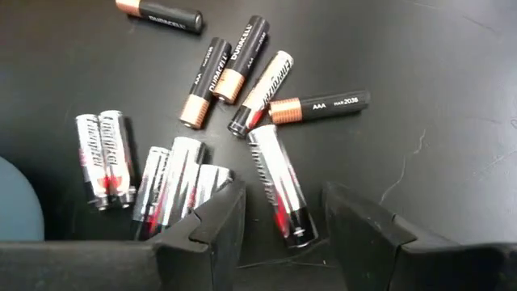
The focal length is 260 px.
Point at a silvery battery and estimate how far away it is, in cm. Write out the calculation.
Position in the image: (86, 120)
Edges: (85, 114), (100, 210)
Apparent size = √((100 − 85)² + (210 − 114)²) = 97 px
True size ≈ 4.4 cm
Distance = focal length × true size / apparent size = 260 × 4.4 / 97 = 11.8 cm
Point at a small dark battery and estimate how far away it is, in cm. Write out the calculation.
Position in the image: (295, 109)
Edges: (269, 113), (369, 100)
Apparent size = √((369 − 269)² + (113 − 100)²) = 101 px
True size ≈ 4.4 cm
Distance = focal length × true size / apparent size = 260 × 4.4 / 101 = 11.3 cm
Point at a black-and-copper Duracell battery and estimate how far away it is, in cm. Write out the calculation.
Position in the image: (234, 76)
Edges: (232, 54), (252, 64)
Apparent size = √((252 − 232)² + (64 − 54)²) = 22 px
True size ≈ 1.0 cm
Distance = focal length × true size / apparent size = 260 × 1.0 / 22 = 11.8 cm
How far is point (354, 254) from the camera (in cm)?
7.7
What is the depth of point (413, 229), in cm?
6.5
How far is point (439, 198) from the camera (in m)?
0.112
